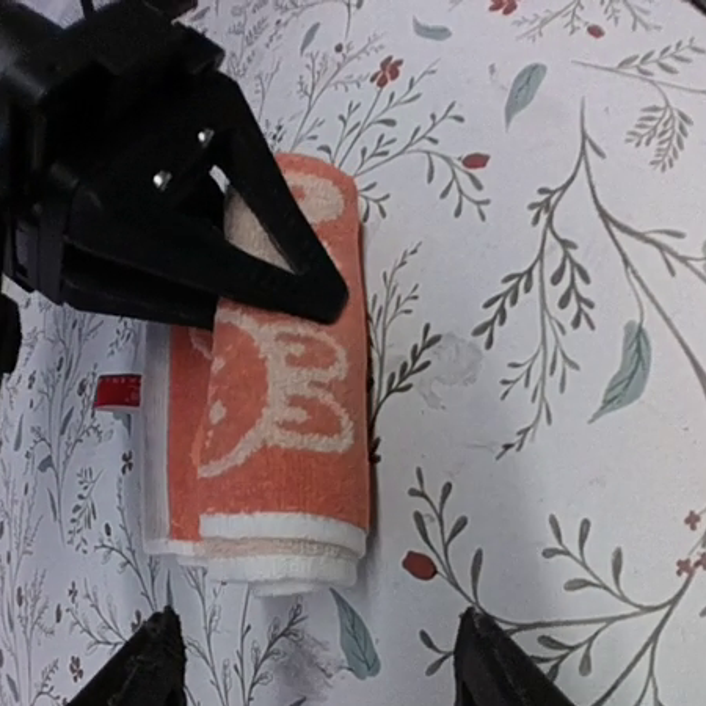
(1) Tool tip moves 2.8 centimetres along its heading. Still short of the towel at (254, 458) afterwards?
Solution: Yes.
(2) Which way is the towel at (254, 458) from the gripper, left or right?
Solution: Left.
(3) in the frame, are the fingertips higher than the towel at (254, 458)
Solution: No.
